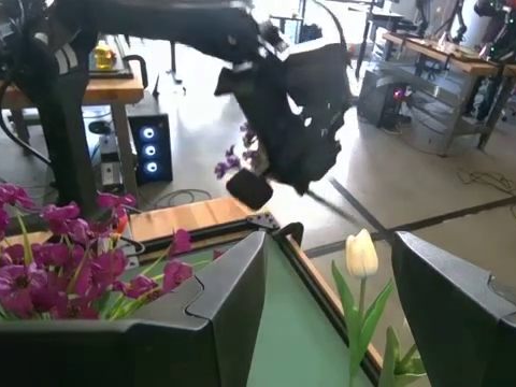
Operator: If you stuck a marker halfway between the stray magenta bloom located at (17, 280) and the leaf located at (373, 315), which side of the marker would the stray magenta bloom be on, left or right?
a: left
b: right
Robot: a
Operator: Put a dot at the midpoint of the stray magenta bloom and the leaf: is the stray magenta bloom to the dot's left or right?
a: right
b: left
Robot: b
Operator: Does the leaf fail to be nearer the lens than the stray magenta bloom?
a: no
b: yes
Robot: b
